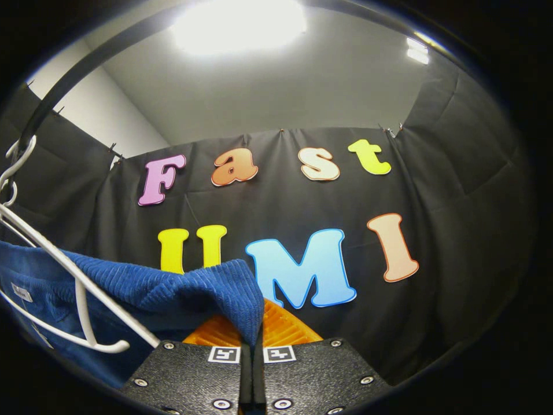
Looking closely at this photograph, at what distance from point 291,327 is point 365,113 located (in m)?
2.836

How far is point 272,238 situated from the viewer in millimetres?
663

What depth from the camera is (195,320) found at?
0.108 m

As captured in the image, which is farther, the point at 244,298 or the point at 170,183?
the point at 170,183

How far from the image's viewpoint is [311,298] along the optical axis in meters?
0.533

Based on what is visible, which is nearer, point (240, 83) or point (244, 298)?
point (244, 298)

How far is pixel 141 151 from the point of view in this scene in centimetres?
188.3

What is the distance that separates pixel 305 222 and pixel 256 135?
0.627m

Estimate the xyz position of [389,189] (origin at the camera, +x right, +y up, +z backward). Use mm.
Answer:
(514, 93, -725)

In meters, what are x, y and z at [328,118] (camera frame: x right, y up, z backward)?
(0.762, 1.377, -2.227)

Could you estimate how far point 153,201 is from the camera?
777 millimetres

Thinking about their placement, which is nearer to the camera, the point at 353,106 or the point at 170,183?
the point at 170,183

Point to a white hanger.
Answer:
(83, 281)

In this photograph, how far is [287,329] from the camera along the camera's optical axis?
8.7cm

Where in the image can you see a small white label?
(21, 292)

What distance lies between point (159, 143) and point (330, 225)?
267.4 cm

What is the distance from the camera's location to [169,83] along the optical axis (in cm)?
141.9

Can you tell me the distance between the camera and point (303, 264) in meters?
0.600

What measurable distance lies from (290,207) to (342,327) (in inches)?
21.36
